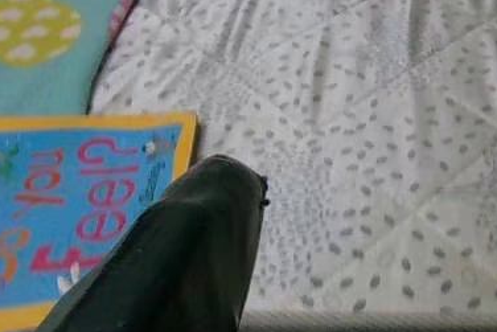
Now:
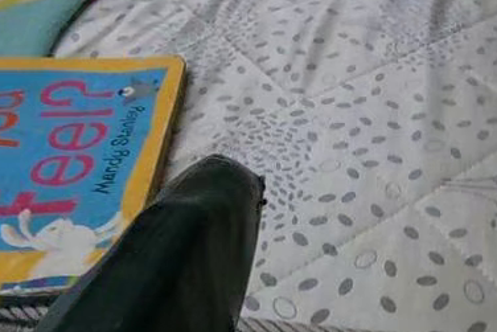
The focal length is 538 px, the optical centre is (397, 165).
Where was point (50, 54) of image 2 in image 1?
[89, 106]
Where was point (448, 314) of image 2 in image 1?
[453, 294]
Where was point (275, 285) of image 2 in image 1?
[322, 285]
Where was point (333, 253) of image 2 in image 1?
[361, 256]
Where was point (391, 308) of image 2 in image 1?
[411, 294]
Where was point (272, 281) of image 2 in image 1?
[319, 282]
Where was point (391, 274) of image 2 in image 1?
[407, 268]
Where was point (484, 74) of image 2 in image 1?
[458, 94]
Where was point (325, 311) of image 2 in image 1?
[363, 301]
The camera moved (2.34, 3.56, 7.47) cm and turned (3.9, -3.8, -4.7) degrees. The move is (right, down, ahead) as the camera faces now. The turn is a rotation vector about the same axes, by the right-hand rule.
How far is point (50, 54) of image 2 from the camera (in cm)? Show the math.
Same point in image 1: (89, 106)
Lens distortion: small
With the camera's turn undone = (89, 106) rotated by (-3.9, 3.8, 4.7) degrees = (141, 122)
Shift in x = 141 − 50 = 91 px
Pixels from centre = 141 − 397 = -256 px
Depth = (focal length × move right − pixels from centre × move ahead) / shift = (538 × 2.34 − (-256) × 7.47) / 91 = (1258.92 − (-1912.32)) / 91 = 3171.24 / 91 = 34.8 cm
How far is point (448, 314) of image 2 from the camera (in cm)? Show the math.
Same point in image 1: (453, 294)
Lens distortion: small
With the camera's turn undone = (453, 294) rotated by (-3.9, 3.8, 4.7) degrees = (478, 341)
Shift in x = 478 − 448 = 30 px
Pixels from centre = 478 − 397 = 81 px
Depth = (focal length × move right − pixels from centre × move ahead) / shift = (538 × 2.34 − 81 × 7.47) / 30 = (1258.92 − 605.07) / 30 = 653.85 / 30 = 21.8 cm
